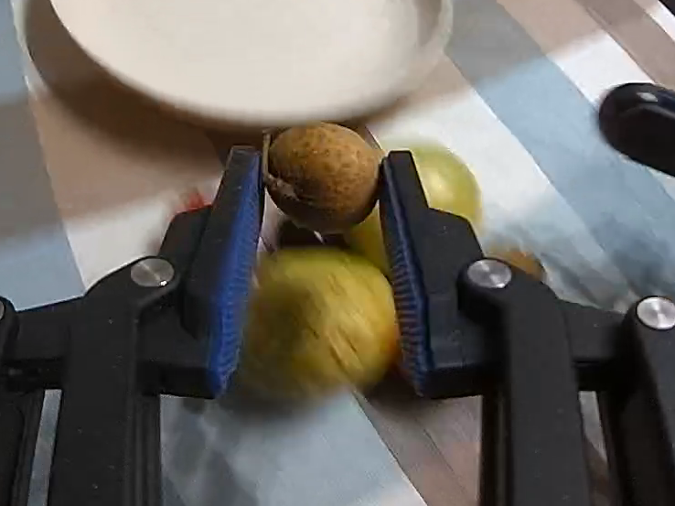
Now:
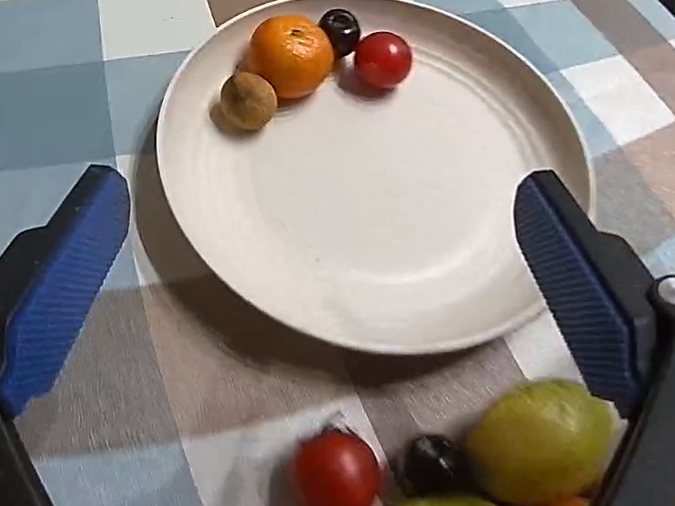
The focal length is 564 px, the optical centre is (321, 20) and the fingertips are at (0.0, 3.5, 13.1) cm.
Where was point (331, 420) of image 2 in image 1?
[195, 194]
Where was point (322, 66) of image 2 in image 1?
out of view
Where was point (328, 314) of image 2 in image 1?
[199, 99]
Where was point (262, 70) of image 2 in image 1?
out of view
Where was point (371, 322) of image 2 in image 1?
[240, 105]
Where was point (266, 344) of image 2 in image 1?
[143, 135]
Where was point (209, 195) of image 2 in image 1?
[95, 9]
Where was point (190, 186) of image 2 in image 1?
[78, 4]
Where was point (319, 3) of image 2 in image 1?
out of view
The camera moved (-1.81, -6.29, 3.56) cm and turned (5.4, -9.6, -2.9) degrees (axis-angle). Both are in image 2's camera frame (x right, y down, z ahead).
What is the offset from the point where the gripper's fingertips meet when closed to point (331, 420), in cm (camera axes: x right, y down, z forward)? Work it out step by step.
Same point in image 1: (195, 194)
Lens distortion: too large to triangulate
Depth by eye: about 17.9 cm
Right of the camera: about 0.4 cm
Down from the camera: about 15.6 cm
From the fingertips = (right, down, depth) - fingertips = (0.4, 15.6, 17.9) - (0.0, 3.5, 13.1) = (0.4, 12.1, 4.8) cm
If I closed now, would that point be between the fingertips? no
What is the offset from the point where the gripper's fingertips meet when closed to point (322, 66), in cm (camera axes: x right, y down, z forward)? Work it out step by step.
Same point in image 1: out of view, so can't triangulate
Depth by eye: about 29.4 cm
Right of the camera = (x - centre x) * depth / focal length = (322 - 321) * 29.4 / 564 = 0.1 cm
Down from the camera = (y - centre y) * depth / focal length = (66 - 20) * 29.4 / 564 = 2.4 cm
From the fingertips = (right, down, depth) - fingertips = (0.1, 2.4, 29.4) - (0.0, 3.5, 13.1) = (0.1, -1.1, 16.3) cm
If I closed now, would that point be between the fingertips? no
